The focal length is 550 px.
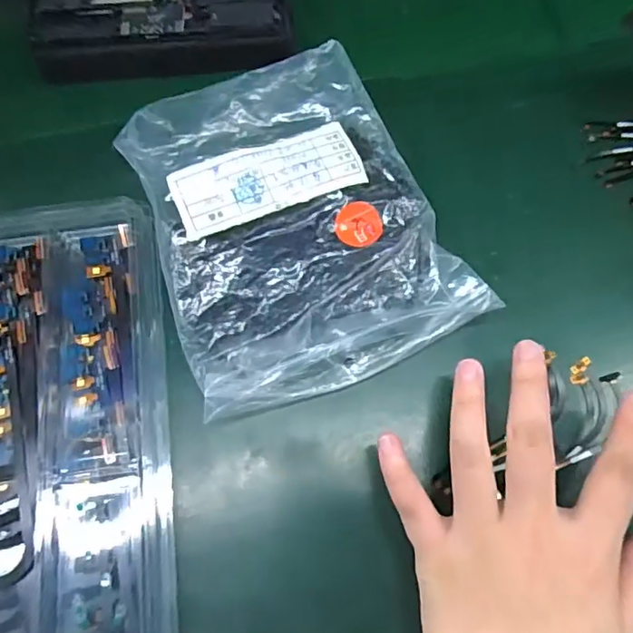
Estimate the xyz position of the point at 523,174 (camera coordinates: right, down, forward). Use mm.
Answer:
(115, -79, 302)

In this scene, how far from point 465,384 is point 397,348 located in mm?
39

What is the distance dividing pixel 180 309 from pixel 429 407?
0.131 metres

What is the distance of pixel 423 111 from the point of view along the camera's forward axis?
30.7cm

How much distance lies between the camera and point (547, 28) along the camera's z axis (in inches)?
13.54

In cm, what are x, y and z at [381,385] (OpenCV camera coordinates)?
(3.2, 3.4, 27.0)

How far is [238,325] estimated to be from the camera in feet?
0.869

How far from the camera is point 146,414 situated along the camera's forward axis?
0.257m

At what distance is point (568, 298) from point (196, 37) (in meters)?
0.252

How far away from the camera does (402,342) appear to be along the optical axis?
10.26 inches

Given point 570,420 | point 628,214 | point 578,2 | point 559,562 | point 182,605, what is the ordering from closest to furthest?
point 559,562
point 182,605
point 570,420
point 628,214
point 578,2

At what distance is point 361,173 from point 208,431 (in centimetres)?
15.2

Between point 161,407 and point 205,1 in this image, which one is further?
point 205,1

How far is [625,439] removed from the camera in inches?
8.70

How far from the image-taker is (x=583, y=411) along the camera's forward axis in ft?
0.858

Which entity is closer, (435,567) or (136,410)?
(435,567)

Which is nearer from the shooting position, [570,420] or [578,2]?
[570,420]

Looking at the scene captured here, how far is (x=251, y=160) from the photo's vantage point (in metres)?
0.277

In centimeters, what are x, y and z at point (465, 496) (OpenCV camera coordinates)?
(6.0, 7.3, 22.0)

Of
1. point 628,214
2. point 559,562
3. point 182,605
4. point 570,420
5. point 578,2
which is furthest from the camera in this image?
point 578,2

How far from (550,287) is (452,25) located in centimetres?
18.8

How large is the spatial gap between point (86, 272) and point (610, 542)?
26.3 centimetres

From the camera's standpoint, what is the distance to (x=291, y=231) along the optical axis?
0.277 m
